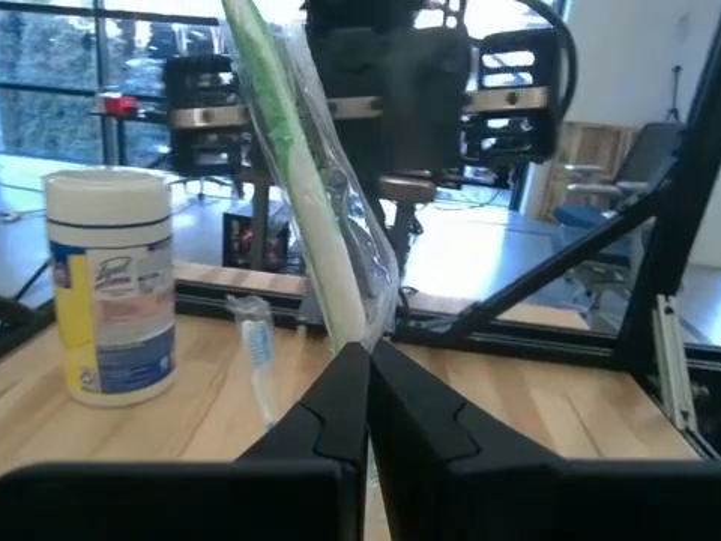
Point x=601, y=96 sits 4.4 meters from the camera.
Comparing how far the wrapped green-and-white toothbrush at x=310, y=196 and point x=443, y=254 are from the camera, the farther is point x=443, y=254.
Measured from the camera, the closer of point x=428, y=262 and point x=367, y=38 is point x=367, y=38.
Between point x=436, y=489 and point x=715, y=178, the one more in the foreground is point x=436, y=489.
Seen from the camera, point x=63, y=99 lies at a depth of 4.5 meters.
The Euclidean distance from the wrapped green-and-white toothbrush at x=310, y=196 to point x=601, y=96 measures 5.0 meters.
